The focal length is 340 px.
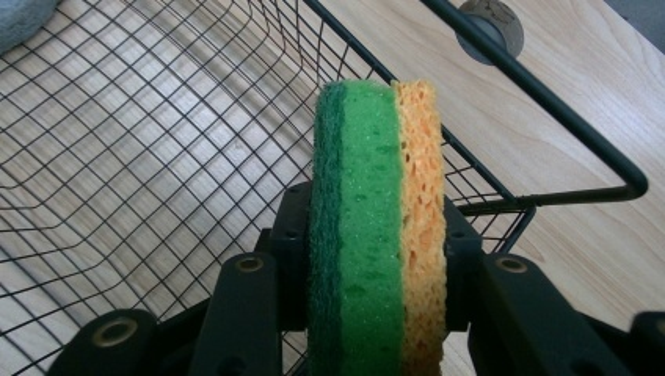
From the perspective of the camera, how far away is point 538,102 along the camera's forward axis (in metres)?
0.077

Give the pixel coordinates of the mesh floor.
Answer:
(143, 179)

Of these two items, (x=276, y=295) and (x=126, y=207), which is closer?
(x=276, y=295)

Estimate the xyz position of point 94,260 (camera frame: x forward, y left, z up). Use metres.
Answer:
(0.162, 0.114, -0.035)

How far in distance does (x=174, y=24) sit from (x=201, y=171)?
0.279 ft

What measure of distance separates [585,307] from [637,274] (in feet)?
0.139

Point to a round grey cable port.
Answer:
[490,25]

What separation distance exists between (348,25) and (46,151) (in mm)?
175

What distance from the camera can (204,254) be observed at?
0.170 meters

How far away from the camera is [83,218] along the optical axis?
16.4 centimetres

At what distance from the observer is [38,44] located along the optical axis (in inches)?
6.86

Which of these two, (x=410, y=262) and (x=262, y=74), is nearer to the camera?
(x=410, y=262)

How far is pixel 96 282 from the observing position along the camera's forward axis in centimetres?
16.1

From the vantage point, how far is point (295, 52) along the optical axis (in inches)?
7.71

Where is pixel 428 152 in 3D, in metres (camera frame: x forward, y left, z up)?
(0.071, -0.020, 0.007)

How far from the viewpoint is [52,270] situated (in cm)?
15.8

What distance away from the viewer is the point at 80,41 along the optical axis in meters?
0.178

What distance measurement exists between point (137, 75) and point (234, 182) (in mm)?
77
